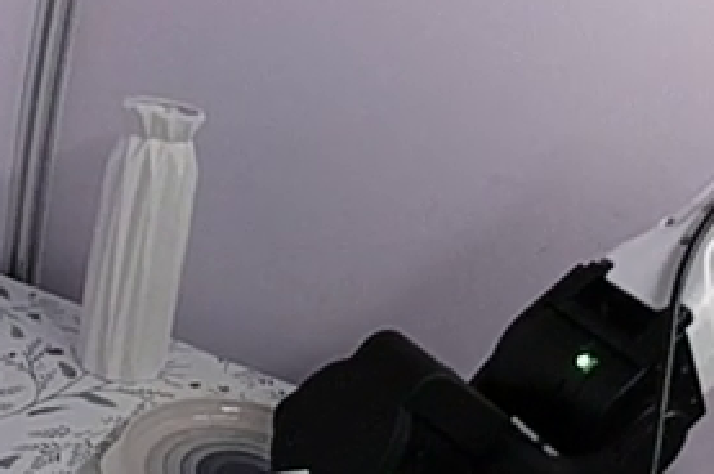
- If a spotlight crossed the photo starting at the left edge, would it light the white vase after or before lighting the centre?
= before
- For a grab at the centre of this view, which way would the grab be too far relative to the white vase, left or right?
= right
